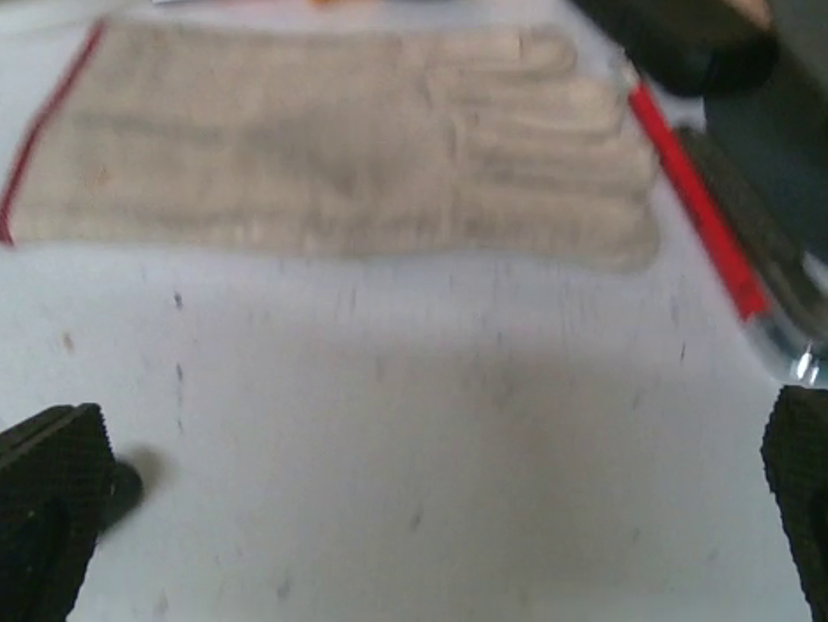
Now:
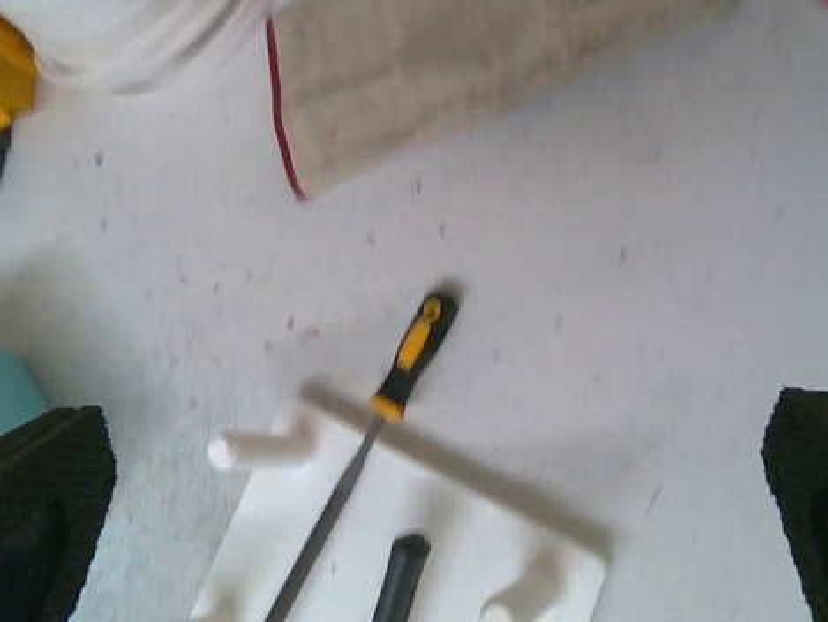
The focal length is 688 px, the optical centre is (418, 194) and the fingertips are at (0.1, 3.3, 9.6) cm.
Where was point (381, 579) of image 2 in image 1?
out of view
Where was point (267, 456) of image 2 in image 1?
out of view
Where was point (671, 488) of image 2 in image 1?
out of view
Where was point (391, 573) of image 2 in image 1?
out of view
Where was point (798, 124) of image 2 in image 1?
[680, 432]
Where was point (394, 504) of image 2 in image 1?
out of view
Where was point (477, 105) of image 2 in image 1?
[312, 231]
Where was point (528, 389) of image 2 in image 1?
out of view
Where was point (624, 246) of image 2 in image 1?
[420, 507]
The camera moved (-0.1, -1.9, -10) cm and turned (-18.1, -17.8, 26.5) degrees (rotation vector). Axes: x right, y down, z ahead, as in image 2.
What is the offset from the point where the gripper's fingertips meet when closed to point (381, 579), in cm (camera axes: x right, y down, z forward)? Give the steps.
In image 1: out of view, so can't triangulate
Depth by eye ≈ 29.1 cm
Right of the camera = (x - centre x) * depth / focal length = (381 - 418) * 29.1 / 688 = -1.6 cm
Down from the camera = (y - centre y) * depth / focal length = (579 - 194) * 29.1 / 688 = 16.3 cm
From the fingertips = (right, down, depth) - fingertips = (-1.6, 16.3, 29.1) - (0.1, 3.3, 9.6) = (-1.7, 13.0, 19.5) cm
Would the fingertips close on that exact spot? no
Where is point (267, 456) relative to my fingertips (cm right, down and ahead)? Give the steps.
In image 1: out of view, so can't triangulate
Depth by eye ≈ 28.4 cm
Right of the camera = (x - centre x) * depth / focal length = (267 - 418) * 28.4 / 688 = -6.2 cm
Down from the camera = (y - centre y) * depth / focal length = (456 - 194) * 28.4 / 688 = 10.8 cm
From the fingertips = (right, down, depth) - fingertips = (-6.2, 10.8, 28.4) - (0.1, 3.3, 9.6) = (-6.3, 7.5, 18.8) cm
Would the fingertips close on that exact spot? no
